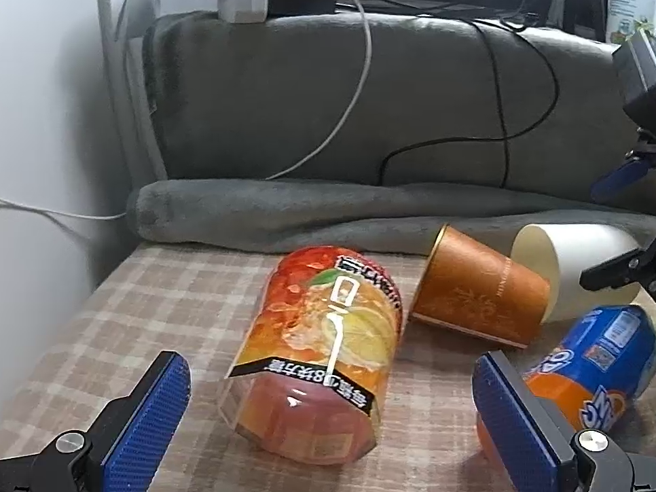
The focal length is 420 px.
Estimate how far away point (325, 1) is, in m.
0.313
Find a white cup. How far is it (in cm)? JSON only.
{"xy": [560, 253], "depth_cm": 24.4}
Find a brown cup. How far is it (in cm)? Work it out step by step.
Location: (473, 289)
Edges: (469, 333), (498, 252)
Size in the image = sqrt((498 - 469)^2 + (333 - 252)^2) = 86 px
Real size ≈ 5.4 cm
Depth = focal length * real size / size in the image = 420 * 5.4 / 86 = 26.4 cm
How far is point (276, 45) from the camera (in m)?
0.322
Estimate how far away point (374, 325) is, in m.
0.196
